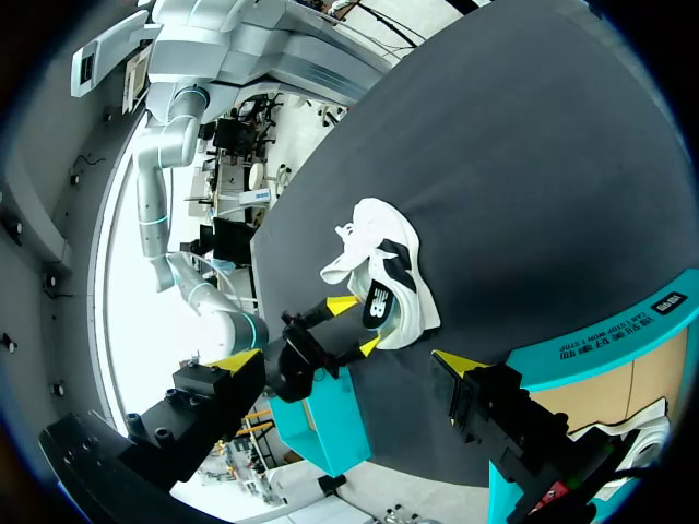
Input: Along the viewing direction, how far away is the spot at 318,395? (in inches) Roughly is fine.
Output: 19 inches
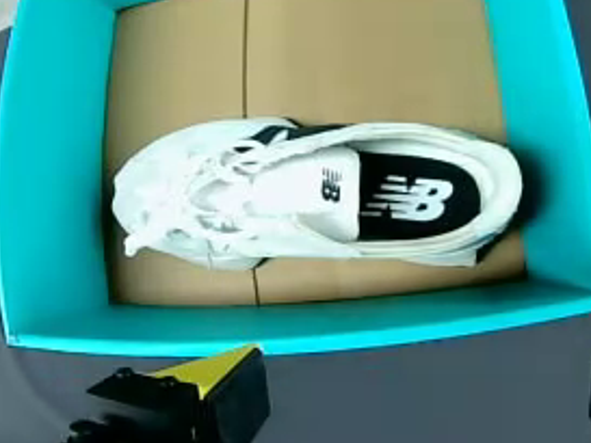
Input: Along the viewing direction, how far away is the spot at 579,398? (in inches) Roughly is fine.
Output: 12 inches
